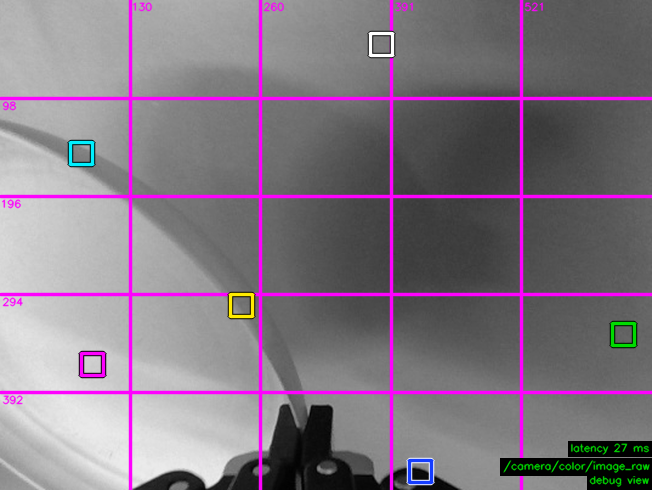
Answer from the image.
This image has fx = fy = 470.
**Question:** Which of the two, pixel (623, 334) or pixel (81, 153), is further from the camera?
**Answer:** pixel (623, 334)

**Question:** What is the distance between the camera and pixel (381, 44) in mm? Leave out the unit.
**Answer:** 195

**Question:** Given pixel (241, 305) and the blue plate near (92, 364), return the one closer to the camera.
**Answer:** pixel (241, 305)

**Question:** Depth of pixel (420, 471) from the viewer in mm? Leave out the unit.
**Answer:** 110

